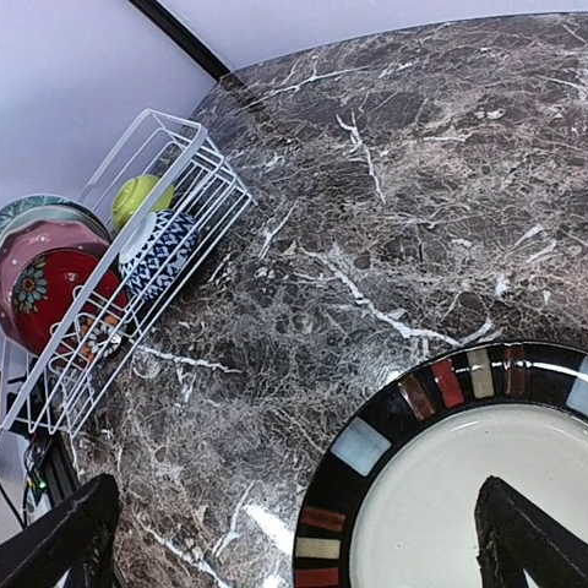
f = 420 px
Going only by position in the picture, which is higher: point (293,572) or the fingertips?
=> In the picture, the fingertips appear higher than point (293,572).
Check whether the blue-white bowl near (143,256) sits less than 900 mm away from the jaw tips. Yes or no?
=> Yes.
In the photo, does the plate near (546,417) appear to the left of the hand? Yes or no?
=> No.
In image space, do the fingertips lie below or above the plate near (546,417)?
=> In the shot, the fingertips are below the plate near (546,417).
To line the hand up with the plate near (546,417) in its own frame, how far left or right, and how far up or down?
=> You'd move 125 mm right and 46 mm down.
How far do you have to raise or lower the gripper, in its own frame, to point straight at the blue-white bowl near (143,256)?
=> Move the gripper 59 mm down.
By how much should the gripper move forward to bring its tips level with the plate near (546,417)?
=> I'd say 74 mm.
